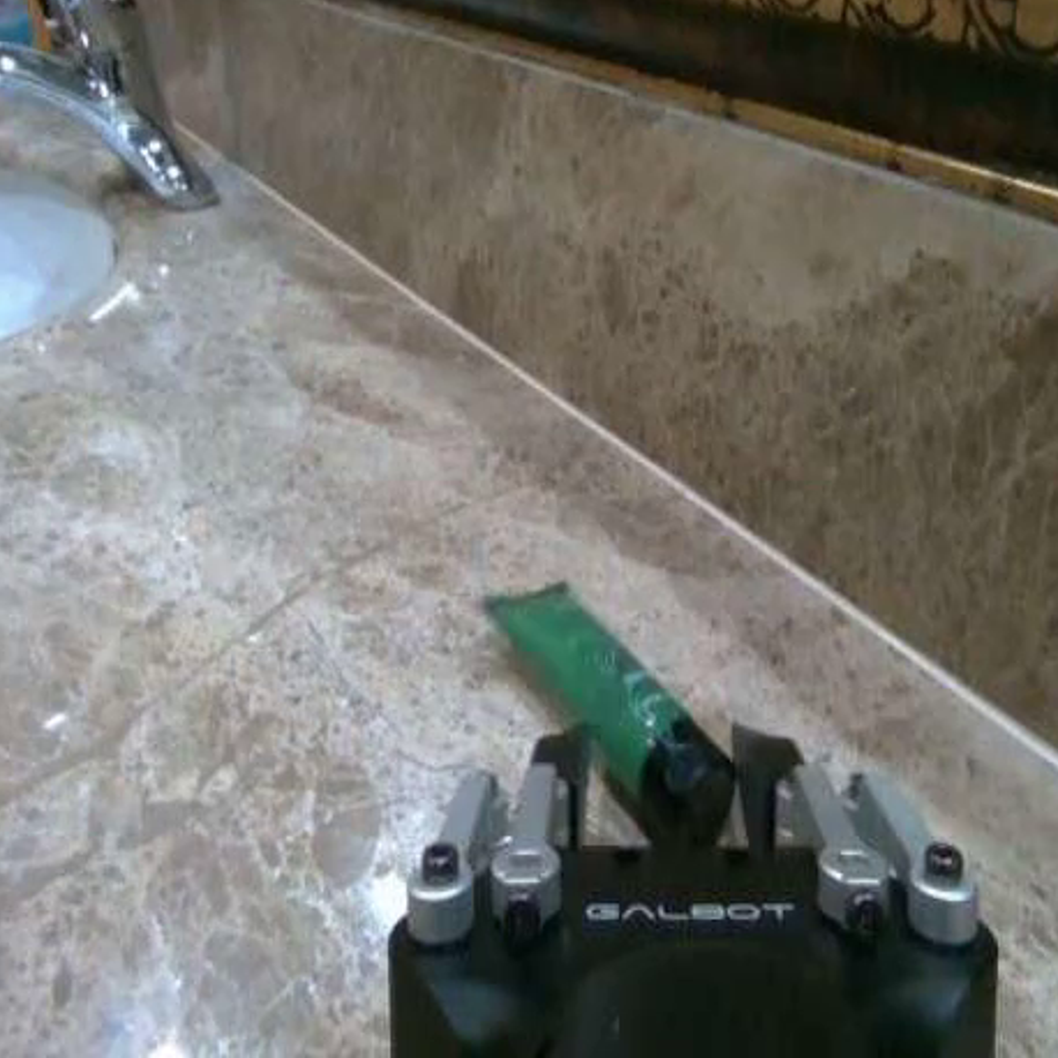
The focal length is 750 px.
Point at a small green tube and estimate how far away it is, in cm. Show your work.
Location: (601, 687)
Edge pixels: (520, 592), (716, 832)
Apparent size = √((716 - 520)² + (832 - 592)²) = 310 px
Real size ≈ 9.9 cm
Depth = focal length × real size / apparent size = 750 × 9.9 / 310 = 24.0 cm
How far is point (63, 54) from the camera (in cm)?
59.3
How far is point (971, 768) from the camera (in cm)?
23.7
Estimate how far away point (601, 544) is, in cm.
31.6
